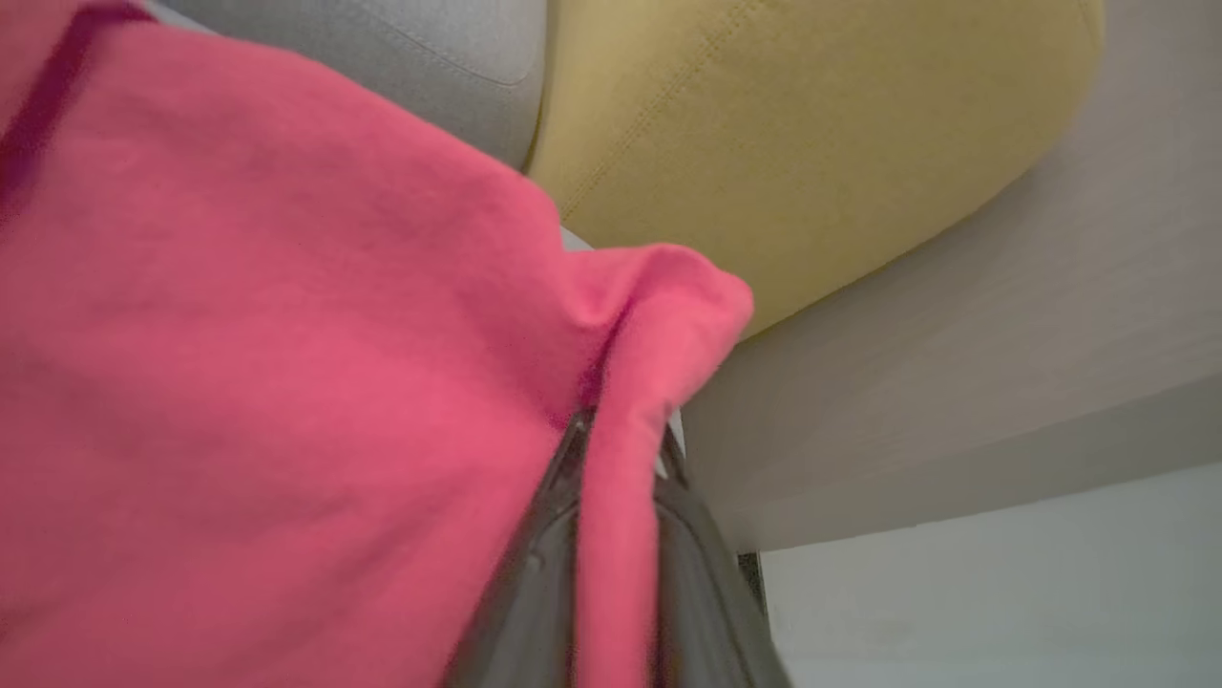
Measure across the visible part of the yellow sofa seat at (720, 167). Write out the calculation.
True span ≈ 40.9 cm
Endpoints: (528, 167), (1028, 167)
Span in pixels = 1028 − 528 = 500 px
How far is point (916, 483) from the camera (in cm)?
44.2
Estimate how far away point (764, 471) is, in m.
0.52
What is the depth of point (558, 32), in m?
0.51
